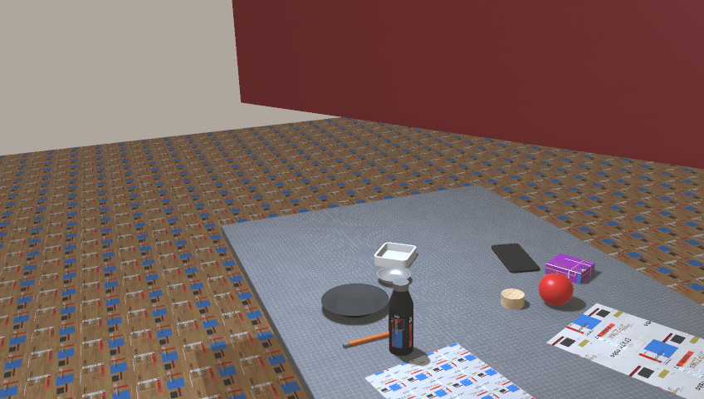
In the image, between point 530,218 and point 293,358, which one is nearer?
point 293,358

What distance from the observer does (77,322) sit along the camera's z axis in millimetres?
2675

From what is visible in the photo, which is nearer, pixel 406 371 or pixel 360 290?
pixel 406 371

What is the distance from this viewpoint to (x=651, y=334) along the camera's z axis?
129.6 cm

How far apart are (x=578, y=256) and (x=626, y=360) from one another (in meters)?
0.455

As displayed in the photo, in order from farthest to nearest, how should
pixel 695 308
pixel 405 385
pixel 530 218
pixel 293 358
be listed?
pixel 530 218 > pixel 695 308 > pixel 293 358 > pixel 405 385

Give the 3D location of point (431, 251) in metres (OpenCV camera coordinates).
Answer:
(0.202, 0.132, 1.696)

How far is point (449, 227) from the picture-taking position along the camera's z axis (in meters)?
1.844

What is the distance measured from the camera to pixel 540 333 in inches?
51.63

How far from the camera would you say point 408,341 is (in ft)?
4.088

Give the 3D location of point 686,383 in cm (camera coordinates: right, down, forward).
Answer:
(57.6, 31.6, 114.6)

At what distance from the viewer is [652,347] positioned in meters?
1.252

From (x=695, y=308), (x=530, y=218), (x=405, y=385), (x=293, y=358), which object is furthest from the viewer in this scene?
(x=530, y=218)

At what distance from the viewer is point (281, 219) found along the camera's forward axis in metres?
1.942

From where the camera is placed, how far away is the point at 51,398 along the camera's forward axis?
86.90 inches

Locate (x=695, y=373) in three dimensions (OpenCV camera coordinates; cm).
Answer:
(60.4, 30.6, 117.2)

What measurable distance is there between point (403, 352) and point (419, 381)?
0.285ft

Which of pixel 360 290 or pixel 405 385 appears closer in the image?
pixel 405 385

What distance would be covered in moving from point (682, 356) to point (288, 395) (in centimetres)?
130.9

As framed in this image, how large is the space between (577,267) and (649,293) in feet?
0.521

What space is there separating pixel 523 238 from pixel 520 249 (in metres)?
0.091

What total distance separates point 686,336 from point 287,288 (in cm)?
83.1

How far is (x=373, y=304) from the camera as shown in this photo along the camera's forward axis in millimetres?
1434
